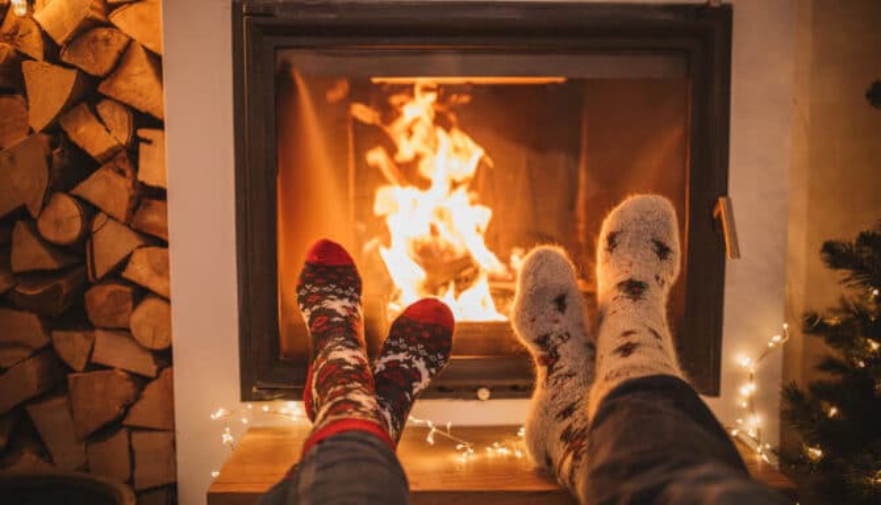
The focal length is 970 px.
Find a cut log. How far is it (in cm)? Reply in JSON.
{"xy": [49, 291], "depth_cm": 136.1}
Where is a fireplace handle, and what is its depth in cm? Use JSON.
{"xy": [727, 226], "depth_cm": 129.1}
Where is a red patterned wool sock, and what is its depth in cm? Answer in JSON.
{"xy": [337, 346], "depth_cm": 124.5}
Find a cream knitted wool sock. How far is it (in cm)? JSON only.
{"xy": [556, 362], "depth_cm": 129.1}
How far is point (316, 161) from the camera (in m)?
1.374
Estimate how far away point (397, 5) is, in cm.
129.3
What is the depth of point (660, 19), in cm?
130.5
